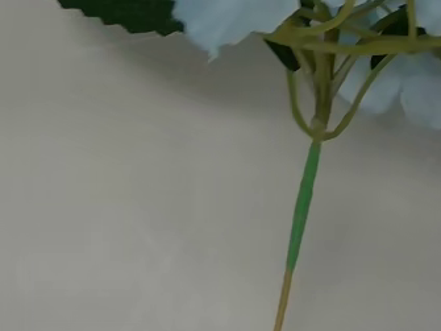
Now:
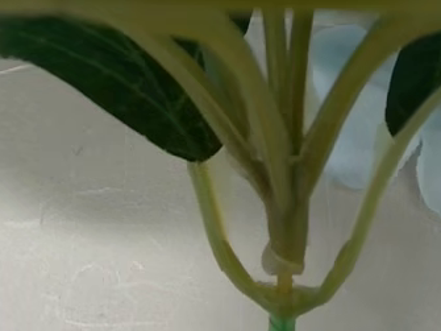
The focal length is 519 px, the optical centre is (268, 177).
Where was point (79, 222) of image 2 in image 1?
[179, 123]
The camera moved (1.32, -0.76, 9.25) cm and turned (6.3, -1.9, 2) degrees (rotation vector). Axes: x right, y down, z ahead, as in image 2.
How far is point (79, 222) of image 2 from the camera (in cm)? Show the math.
Same point in image 1: (179, 123)
Lens distortion: small
Corrected for the turn = (179, 123) rotated by (-6.3, 1.9, -2) degrees = (196, 183)
Shift in x = 196 - 79 = 117 px
Pixels from centre = 196 - 268 = -72 px
Depth = (focal length * move right - pixels from centre * move ahead) / shift = (519 * 1.32 - (-72) * 9.25) / 117 = (685.08 - (-666)) / 117 = 1351.08 / 117 = 11.5 cm
